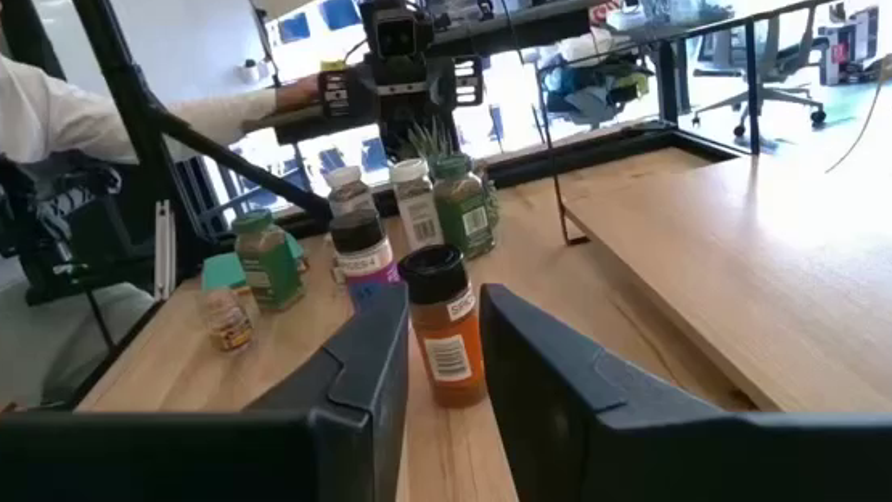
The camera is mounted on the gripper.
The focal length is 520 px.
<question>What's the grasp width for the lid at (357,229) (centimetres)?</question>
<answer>~4.2 centimeters</answer>
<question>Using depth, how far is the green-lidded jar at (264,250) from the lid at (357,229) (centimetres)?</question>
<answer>~14.5 centimeters</answer>
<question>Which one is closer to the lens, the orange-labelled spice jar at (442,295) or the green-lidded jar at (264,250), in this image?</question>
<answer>The orange-labelled spice jar</answer>
